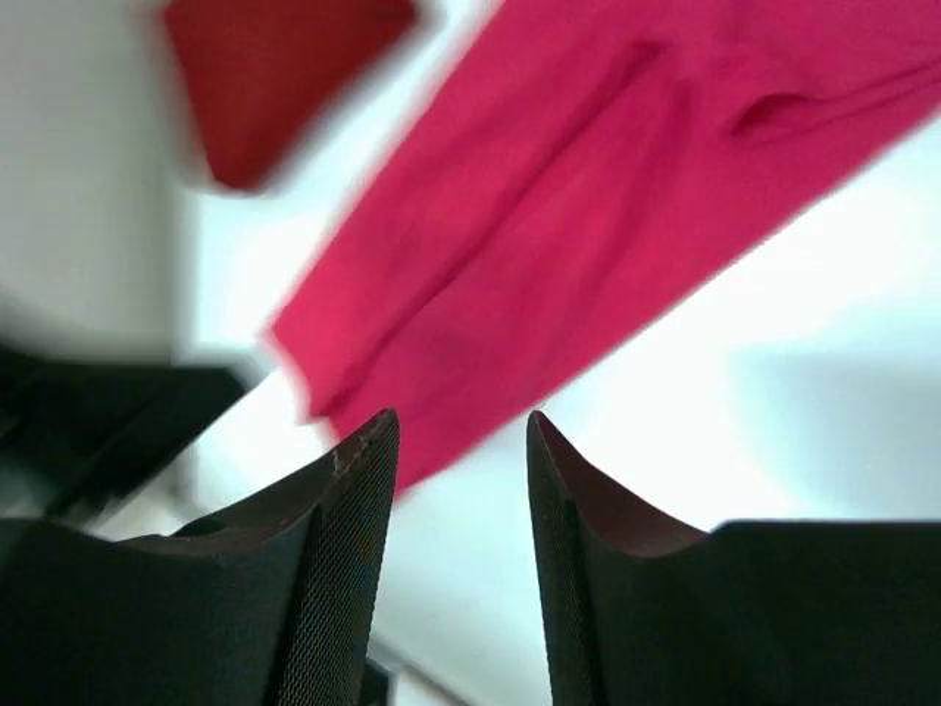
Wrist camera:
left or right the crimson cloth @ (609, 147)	Right
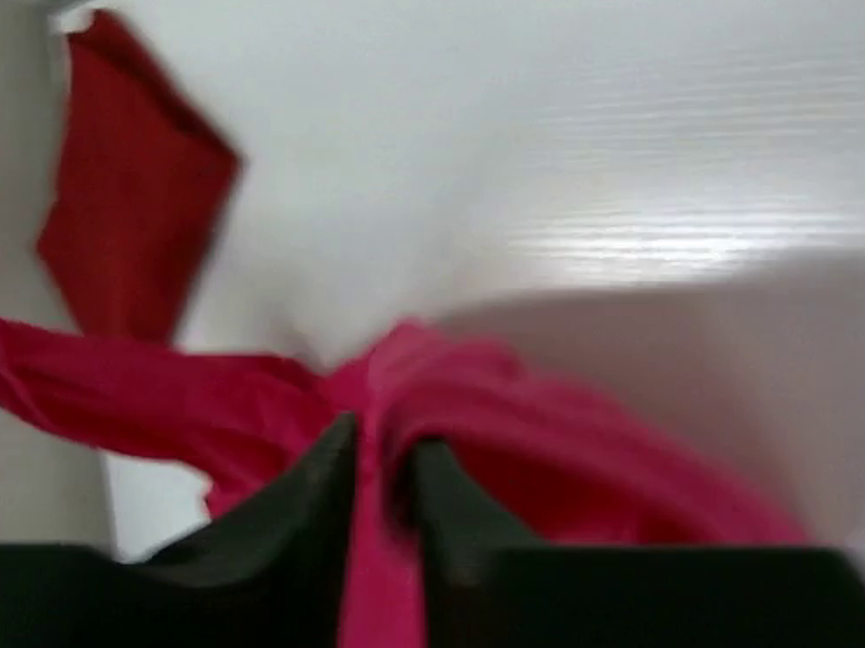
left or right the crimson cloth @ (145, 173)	Left
